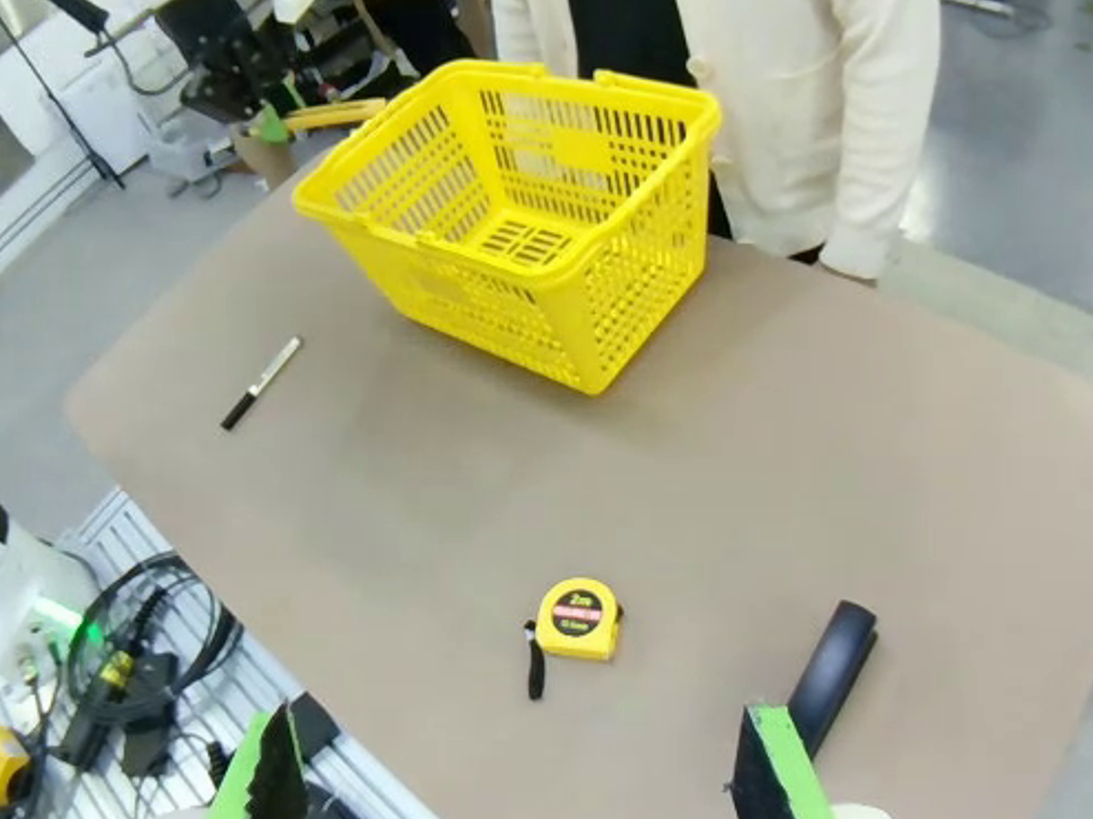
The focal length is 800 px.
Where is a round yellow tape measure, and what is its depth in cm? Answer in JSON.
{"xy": [580, 612], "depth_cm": 58.3}
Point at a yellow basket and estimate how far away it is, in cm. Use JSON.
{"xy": [521, 206], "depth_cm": 89.2}
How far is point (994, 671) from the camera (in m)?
0.48
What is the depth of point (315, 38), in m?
2.72
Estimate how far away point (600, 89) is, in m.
0.68
